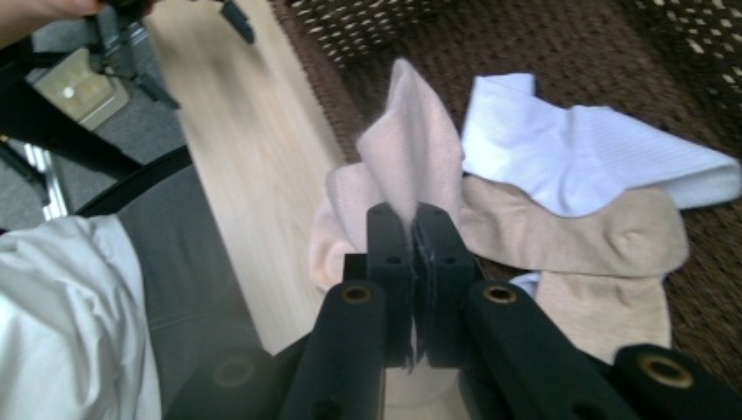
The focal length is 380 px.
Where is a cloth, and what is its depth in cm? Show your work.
Position in the image: (578, 153)
Opposite edges: (577, 216), (617, 113)
Size in the image = √((617 - 577)² + (216 - 113)²) = 110 px
Real size ≈ 8.1 cm
Distance = focal length · real size / size in the image = 380 · 8.1 / 110 = 28.0 cm
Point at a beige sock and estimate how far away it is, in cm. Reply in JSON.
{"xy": [625, 242], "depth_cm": 25.4}
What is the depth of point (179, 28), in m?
0.424
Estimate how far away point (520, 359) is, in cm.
5.5
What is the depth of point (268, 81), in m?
0.384
